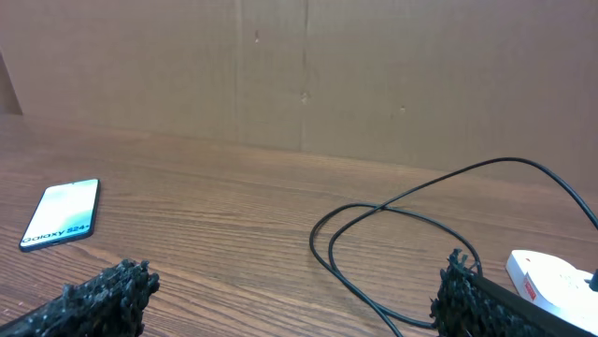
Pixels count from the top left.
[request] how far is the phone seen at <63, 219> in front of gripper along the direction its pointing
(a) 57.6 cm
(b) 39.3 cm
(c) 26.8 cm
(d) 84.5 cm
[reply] (c)
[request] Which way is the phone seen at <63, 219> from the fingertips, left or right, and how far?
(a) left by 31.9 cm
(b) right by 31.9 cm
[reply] (a)
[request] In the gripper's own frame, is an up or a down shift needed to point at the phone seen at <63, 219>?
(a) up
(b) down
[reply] (b)
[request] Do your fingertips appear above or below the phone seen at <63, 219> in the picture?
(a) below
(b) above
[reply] (a)
